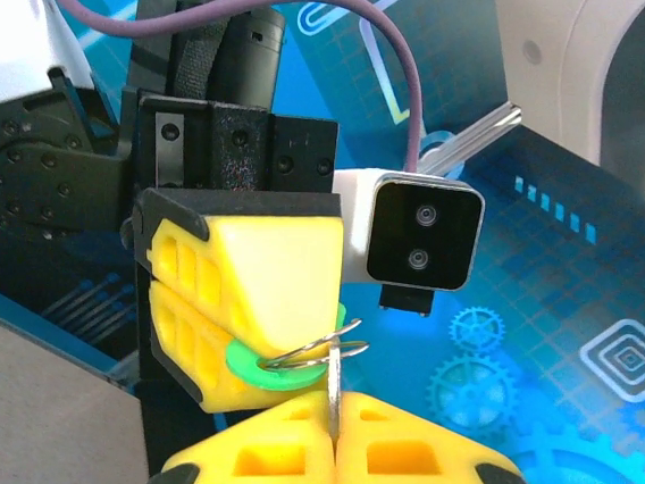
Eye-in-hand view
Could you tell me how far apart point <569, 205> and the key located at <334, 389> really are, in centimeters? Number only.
79.5
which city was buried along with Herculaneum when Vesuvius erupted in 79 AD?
Pompeii was buried in that eruption.
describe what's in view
Yellow gripper fingers at the bottom hold a thin metal piece on a ring with a green tag, next to another yellow-fingered gripper with a small camera module, over a blue patterned surface.
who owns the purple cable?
Can't tell who owns it from a photo.
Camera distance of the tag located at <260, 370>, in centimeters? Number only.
9.2
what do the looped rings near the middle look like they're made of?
They look like shiny metal, probably steel.
